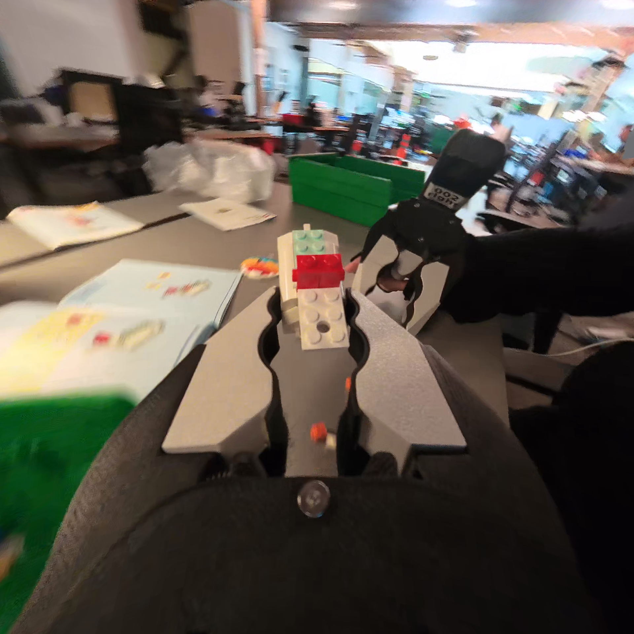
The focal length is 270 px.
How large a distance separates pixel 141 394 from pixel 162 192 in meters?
0.629

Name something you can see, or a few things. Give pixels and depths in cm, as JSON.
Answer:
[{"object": "lego build", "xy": [314, 291], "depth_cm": 10.8}]

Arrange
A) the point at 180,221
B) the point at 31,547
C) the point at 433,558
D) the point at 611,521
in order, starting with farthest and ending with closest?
the point at 180,221 → the point at 611,521 → the point at 31,547 → the point at 433,558

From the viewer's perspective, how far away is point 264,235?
0.501 metres

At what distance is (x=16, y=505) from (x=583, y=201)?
17.952 ft

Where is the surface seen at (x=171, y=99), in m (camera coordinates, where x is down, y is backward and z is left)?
(-1.418, -1.732, 0.947)

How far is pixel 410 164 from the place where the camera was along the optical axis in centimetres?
275.6

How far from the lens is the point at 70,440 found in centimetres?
11.1

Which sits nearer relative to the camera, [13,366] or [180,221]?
[13,366]

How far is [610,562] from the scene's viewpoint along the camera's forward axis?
0.171 metres

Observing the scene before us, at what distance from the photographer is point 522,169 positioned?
352.3 centimetres

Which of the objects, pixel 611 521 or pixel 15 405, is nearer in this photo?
pixel 15 405

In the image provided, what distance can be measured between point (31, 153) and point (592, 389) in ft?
12.313

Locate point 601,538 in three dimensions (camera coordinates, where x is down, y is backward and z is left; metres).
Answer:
(0.151, -0.181, -0.193)

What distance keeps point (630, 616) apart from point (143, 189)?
7.920 ft

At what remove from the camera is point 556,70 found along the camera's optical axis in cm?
451.0

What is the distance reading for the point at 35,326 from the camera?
0.219 meters

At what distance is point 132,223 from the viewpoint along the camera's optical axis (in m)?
0.479
